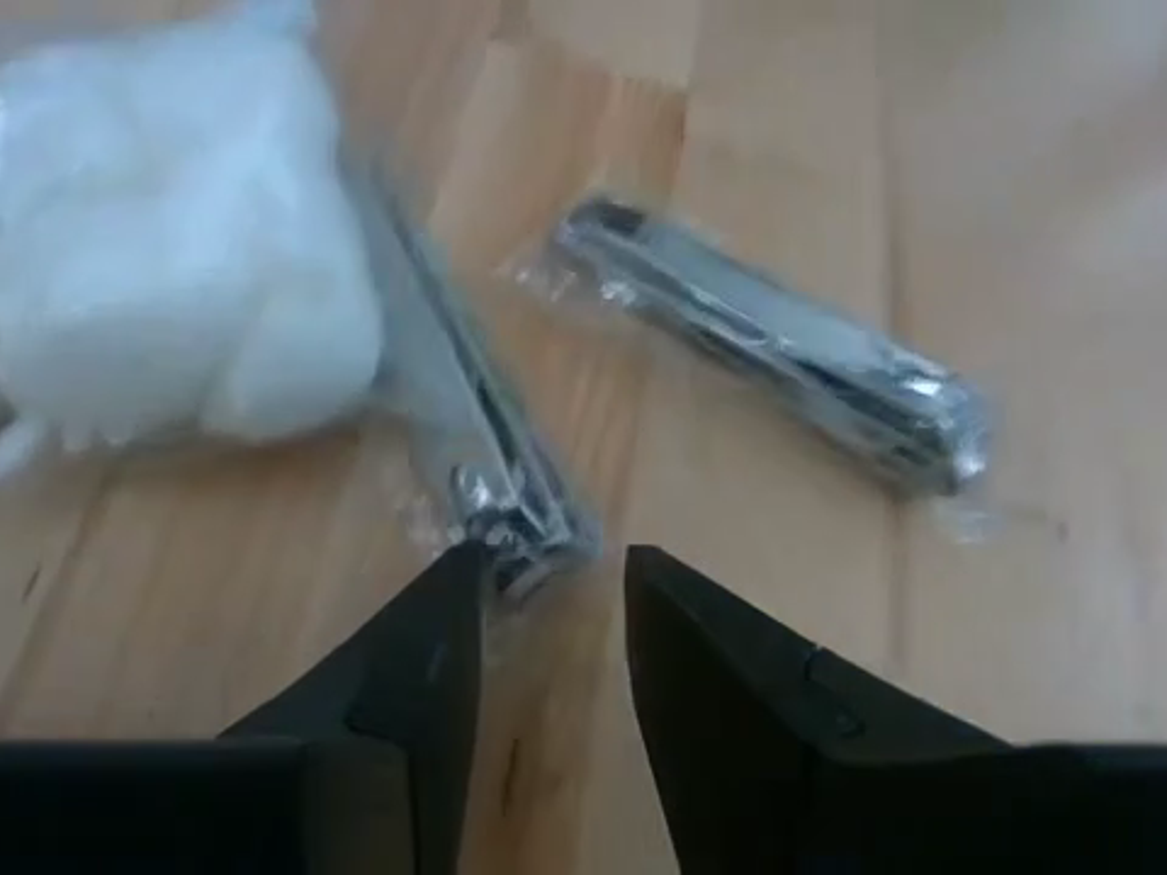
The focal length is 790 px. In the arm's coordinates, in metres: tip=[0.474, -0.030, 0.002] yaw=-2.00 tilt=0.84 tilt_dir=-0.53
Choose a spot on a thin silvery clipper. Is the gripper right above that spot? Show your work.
Thin silvery clipper: at (485, 450)
Going straight down, the gripper lands at: (553, 599)
Gap right in the picture ~ -0.010 m
Gap up in the picture ~ 0.022 m
Picture right, in the arm's axes = (cos(yaw), sin(yaw)) = (cos(-2.00), sin(-2.00)) = (-0.416, -0.909)
Picture up, in the arm's axes = (-sin(yaw), cos(yaw)) = (0.909, -0.416)
Move = gap right * picture right + gap up * picture up = -0.010 * (-0.416, -0.909) + 0.022 * (0.909, -0.416) = (0.024, 0.000) m
New position = tip + move = (0.474, -0.030) + (0.024, 0.000) = (0.498, -0.030) m
Length of the move = sqrt(0.024**2 + 0.000**2) = 0.024 m
Lined up (within 0.02 m)? 0.024 >= 0.02, so no
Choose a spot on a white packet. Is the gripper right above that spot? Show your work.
White packet: at (98, 268)
Going straight down, the gripper lands at: (553, 599)
Gap right in the picture ~ -0.062 m
Gap up in the picture ~ 0.032 m
Picture right, in the arm's axes = (cos(yaw), sin(yaw)) = (cos(-2.00), sin(-2.00)) = (-0.416, -0.909)
Picture up, in the arm's axes = (-sin(yaw), cos(yaw)) = (0.909, -0.416)
Move = gap right * picture right + gap up * picture up = -0.062 * (-0.416, -0.909) + 0.032 * (0.909, -0.416) = (0.055, 0.043) m
New position = tip + move = (0.474, -0.030) + (0.055, 0.043) = (0.529, 0.013) m
Length of the move = sqrt(0.055**2 + 0.043**2) = 0.070 m
Lined up (within 0.02 m)? 0.070 >= 0.02, so no
